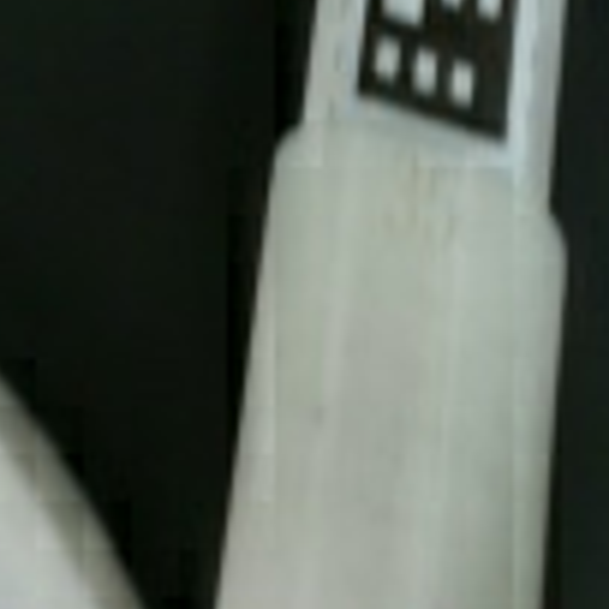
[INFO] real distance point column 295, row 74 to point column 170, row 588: 52 millimetres.
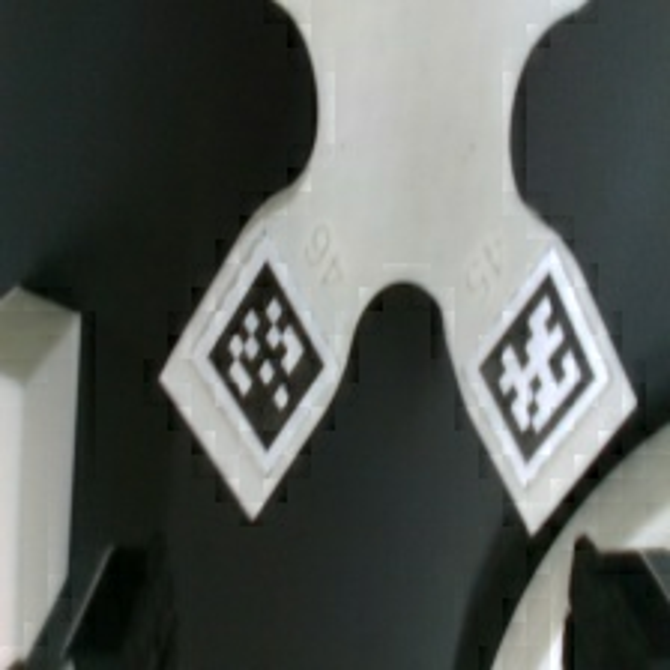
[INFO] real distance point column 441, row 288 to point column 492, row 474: 70 millimetres.
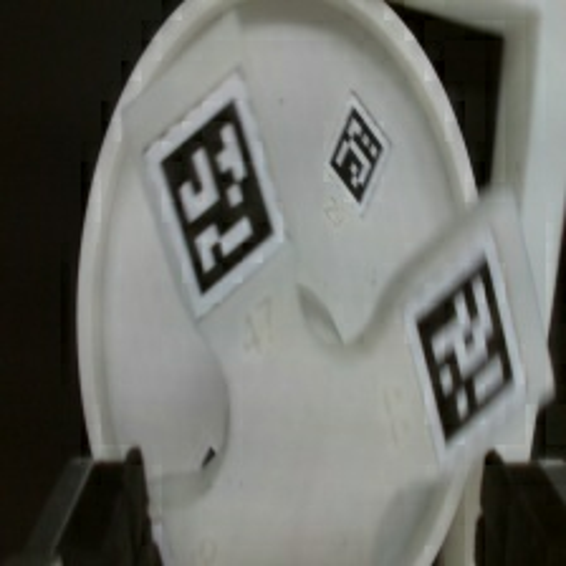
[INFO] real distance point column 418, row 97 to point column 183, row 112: 144 millimetres.
